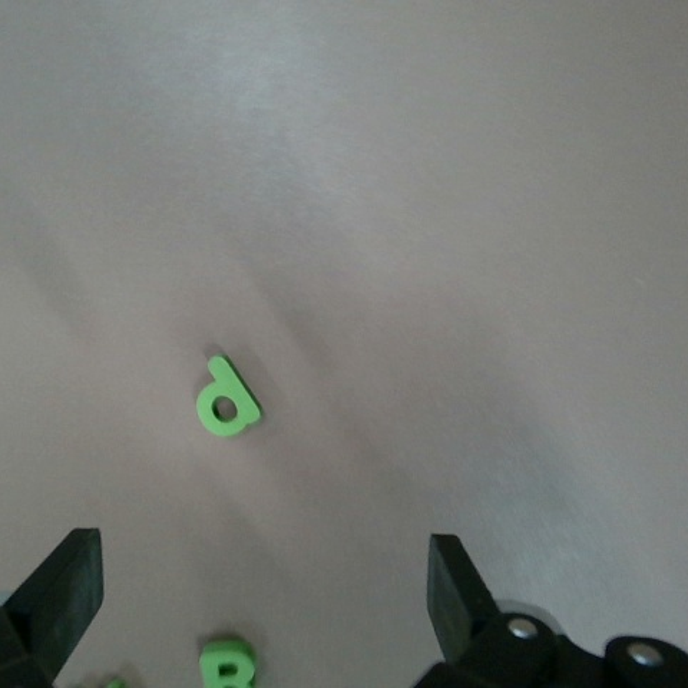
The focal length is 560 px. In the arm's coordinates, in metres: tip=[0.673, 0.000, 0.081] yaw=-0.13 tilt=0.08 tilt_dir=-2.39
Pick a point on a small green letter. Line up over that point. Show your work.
Small green letter: pixel (228, 386)
Going straight down, the gripper lands at: (288, 458)
Gap right in the image ≈ -0.025 m
Gap up in the image ≈ 0.034 m
Image right, in the arm's axes = (cos(yaw), sin(yaw)) = (cos(-0.13), sin(-0.13)) = (0.992, -0.130)
Image up, in the arm's axes = (-sin(yaw), cos(yaw)) = (0.130, 0.992)
Move = gap right × image right + gap up × image up = -0.025 × (0.992, -0.130) + 0.034 × (0.130, 0.992) = (-0.020, 0.037) m
Target = tip + move = (0.673, 0.000) + (-0.020, 0.037) = (0.653, 0.037) m
Distance to move = √((-0.020)² + 0.037²) = 0.042 m
Lined up before moving (within 0.02 m)? 0.042 ≥ 0.02, so no
